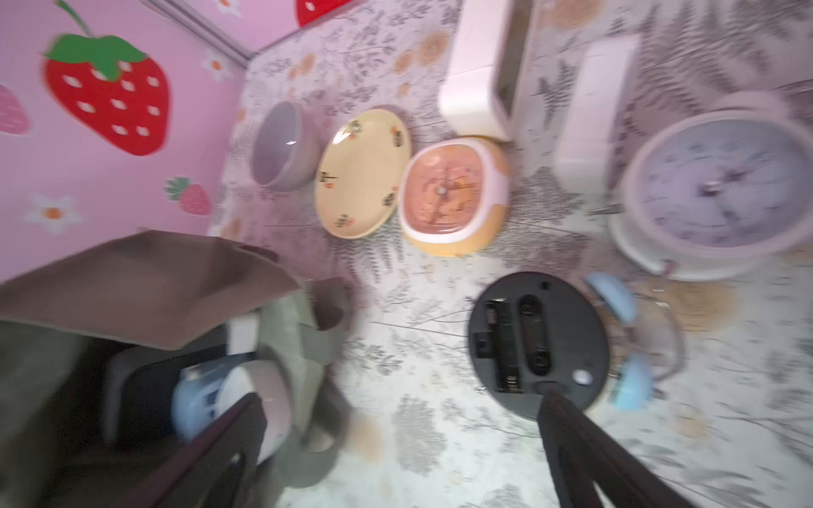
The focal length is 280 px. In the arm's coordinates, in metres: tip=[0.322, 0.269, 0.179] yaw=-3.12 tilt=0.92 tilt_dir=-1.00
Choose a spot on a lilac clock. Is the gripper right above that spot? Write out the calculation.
Lilac clock: at (721, 189)
Going straight down, the gripper lands at: (501, 376)
Gap right in the image ≈ 0.119 m
Gap up in the image ≈ 0.093 m
Image right, in the arm's axes = (cos(yaw), sin(yaw)) = (cos(-3.12), sin(-3.12)) = (-1.000, -0.022)
Image up, in the arm's axes = (-sin(yaw), cos(yaw)) = (0.022, -1.000)
Move = gap right × image right + gap up × image up = 0.119 × (-1.000, -0.022) + 0.093 × (0.022, -1.000) = (-0.117, -0.096) m
New position = tip + move = (0.322, 0.269) + (-0.117, -0.096) = (0.205, 0.173) m
Length of the move = √((-0.117)² + (-0.096)²) = 0.151 m
Lined up (within 0.02 m)? 0.151 ≥ 0.02, so no
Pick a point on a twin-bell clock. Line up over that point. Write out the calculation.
Twin-bell clock: at (537, 343)
Going straight down, the gripper lands at: (501, 376)
Gap right in the image ≈ 0.023 m
Gap up in the image ≈ 0.019 m
Image right, in the arm's axes = (cos(yaw), sin(yaw)) = (cos(-3.12), sin(-3.12)) = (-1.000, -0.022)
Image up, in the arm's axes = (-sin(yaw), cos(yaw)) = (0.022, -1.000)
Move = gap right × image right + gap up × image up = 0.023 × (-1.000, -0.022) + 0.019 × (0.022, -1.000) = (-0.023, -0.020) m
New position = tip + move = (0.322, 0.269) + (-0.023, -0.020) = (0.299, 0.249) m
Length of the move = √((-0.023)² + (-0.020)²) = 0.030 m
Lined up already (within 0.02 m)? 0.030 ≥ 0.02, so no
